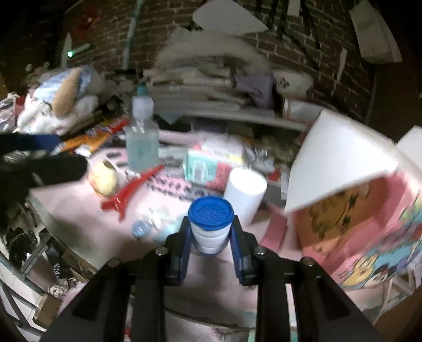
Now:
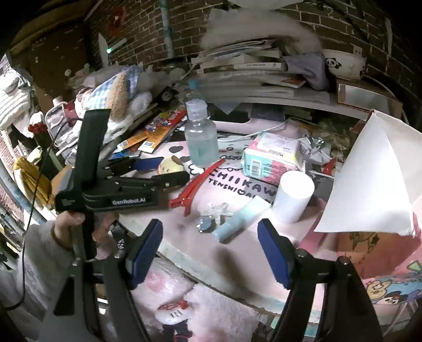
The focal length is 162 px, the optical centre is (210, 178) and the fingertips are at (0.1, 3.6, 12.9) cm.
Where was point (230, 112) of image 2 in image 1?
[173, 122]
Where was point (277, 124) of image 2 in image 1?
[220, 134]
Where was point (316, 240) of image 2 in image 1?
[277, 240]
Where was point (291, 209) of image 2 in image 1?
[243, 208]
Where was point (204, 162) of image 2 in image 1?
[142, 166]
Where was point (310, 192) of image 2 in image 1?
[262, 188]
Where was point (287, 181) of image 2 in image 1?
[237, 176]
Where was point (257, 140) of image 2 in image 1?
[200, 143]
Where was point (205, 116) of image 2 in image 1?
[150, 115]
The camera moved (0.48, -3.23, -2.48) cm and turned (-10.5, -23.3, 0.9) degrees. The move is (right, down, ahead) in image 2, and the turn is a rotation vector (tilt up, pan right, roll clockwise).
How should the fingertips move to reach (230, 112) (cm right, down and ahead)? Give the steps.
In image 1: (173, 122)
Lens distortion: small
With the camera's turn undone = (173, 122) rotated by (10.5, 23.3, -0.9) degrees = (239, 87)
Shift in y = 87 − 112 = -25 px
Pixels from centre = 87 − 178 = -91 px
Depth = (focal length × move down − pixels from centre × move ahead) ÷ shift = (162 × (-3.23) − (-91) × (-2.48)) ÷ (-25) = (-523.26 − 225.68) ÷ (-25) = -748.94 ÷ (-25) = 30.0 cm
Right of the camera ≈ 3.8 cm
Down from the camera ≈ -13.1 cm
Offset = (right, down, depth) − fingertips = (3.8, -13.1, 30.0) − (0.1, 3.6, 12.9) = (3.7, -16.7, 17.1) cm
If I closed now, would that point be between the fingertips? no
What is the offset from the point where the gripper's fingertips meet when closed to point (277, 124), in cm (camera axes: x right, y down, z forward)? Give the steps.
In image 1: (220, 134)
Lens distortion: too large to triangulate
Estimated depth ≈ 28.4 cm
Right of the camera ≈ 12.9 cm
Down from the camera ≈ -10.5 cm
Offset = (right, down, depth) − fingertips = (12.9, -10.5, 28.4) − (0.1, 3.6, 12.9) = (12.8, -14.1, 15.5) cm
If I closed now, would that point be between the fingertips? no
